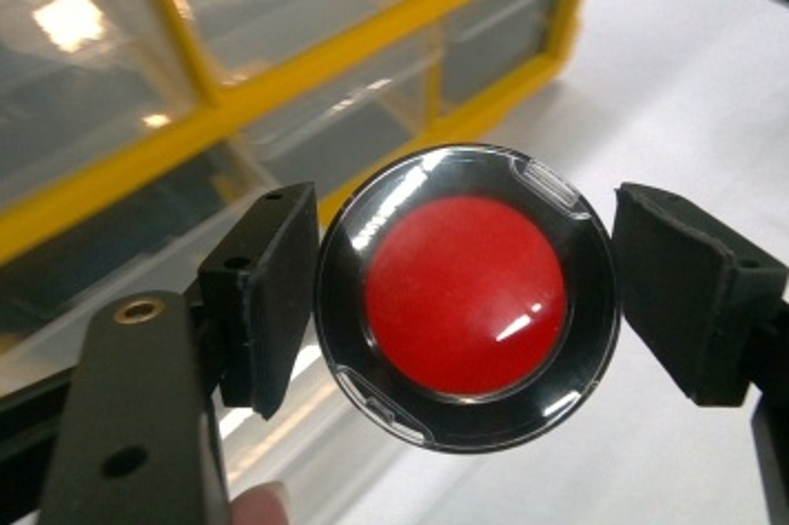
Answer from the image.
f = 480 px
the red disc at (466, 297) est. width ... 3.7 centimetres
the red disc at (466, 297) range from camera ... 8.9 centimetres
